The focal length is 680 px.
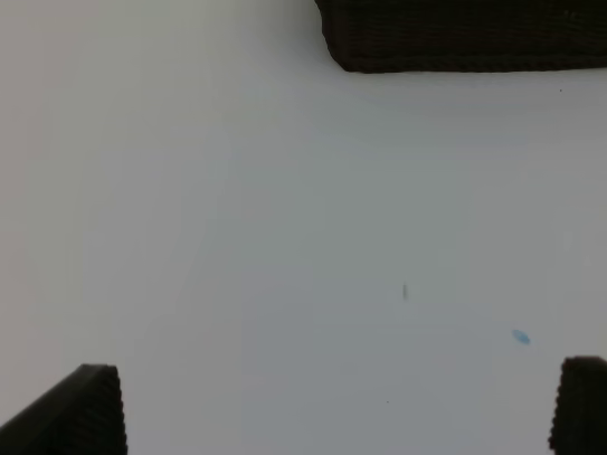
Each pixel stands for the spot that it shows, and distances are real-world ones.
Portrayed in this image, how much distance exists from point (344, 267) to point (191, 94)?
0.635 feet

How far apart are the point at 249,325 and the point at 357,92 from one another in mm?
214

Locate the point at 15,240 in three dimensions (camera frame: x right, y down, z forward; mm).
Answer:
(-190, 9, 457)

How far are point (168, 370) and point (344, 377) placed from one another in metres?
0.105

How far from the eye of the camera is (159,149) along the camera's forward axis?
502 millimetres

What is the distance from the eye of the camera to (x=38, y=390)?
0.399 metres

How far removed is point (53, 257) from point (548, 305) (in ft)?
1.053

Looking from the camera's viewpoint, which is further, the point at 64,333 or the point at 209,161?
the point at 209,161

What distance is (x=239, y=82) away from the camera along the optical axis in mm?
540

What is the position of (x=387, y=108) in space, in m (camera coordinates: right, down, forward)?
(0.065, -0.092, 0.523)

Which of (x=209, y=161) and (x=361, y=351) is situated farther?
(x=209, y=161)

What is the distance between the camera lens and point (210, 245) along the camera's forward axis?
0.456 metres

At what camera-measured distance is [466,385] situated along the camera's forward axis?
1.320 feet

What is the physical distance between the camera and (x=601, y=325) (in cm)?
42.3

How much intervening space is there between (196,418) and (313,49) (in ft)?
1.030

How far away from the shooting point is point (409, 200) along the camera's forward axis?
0.476 meters

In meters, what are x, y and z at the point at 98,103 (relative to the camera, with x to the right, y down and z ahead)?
(-0.157, -0.095, 0.526)

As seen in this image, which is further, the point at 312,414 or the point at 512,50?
the point at 512,50

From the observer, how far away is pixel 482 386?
40.2 centimetres

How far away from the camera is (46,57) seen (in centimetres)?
55.4

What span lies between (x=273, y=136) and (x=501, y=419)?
9.97 inches
